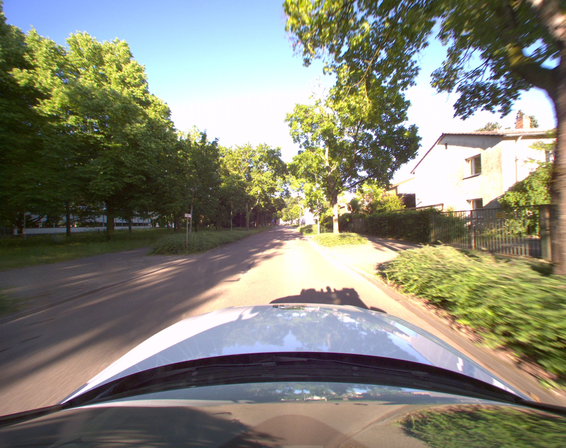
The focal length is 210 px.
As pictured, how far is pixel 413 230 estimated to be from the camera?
13195 mm

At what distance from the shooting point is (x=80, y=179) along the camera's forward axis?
14.6 meters

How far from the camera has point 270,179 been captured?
32.8m

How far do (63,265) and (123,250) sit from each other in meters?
4.74

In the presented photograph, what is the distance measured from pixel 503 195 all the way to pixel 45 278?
71.6ft

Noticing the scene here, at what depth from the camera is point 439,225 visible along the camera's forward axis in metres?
11.3

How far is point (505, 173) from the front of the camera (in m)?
12.8

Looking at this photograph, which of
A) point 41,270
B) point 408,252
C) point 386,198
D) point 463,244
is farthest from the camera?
point 386,198

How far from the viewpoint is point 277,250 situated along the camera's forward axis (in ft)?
40.7

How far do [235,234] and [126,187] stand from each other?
9674 millimetres

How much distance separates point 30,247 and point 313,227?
23.2 m

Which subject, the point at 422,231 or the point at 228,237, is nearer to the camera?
the point at 422,231

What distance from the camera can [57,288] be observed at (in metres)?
5.58

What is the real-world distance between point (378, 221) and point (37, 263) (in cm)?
2053

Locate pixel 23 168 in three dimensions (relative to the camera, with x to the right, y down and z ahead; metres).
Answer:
(-19.66, -4.01, 15.82)

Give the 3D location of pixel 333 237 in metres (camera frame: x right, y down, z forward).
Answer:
(3.01, 0.97, 13.79)

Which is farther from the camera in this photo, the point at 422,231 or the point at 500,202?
the point at 500,202

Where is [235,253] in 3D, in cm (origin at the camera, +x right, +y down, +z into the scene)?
(-284, 168, 1159)

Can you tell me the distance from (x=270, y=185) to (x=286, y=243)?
57.0 feet

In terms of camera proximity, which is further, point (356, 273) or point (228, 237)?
point (228, 237)

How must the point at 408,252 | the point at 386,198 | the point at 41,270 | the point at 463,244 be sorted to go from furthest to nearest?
the point at 386,198 > the point at 463,244 > the point at 41,270 > the point at 408,252

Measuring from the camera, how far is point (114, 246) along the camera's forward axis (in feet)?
46.6

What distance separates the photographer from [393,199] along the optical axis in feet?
81.9
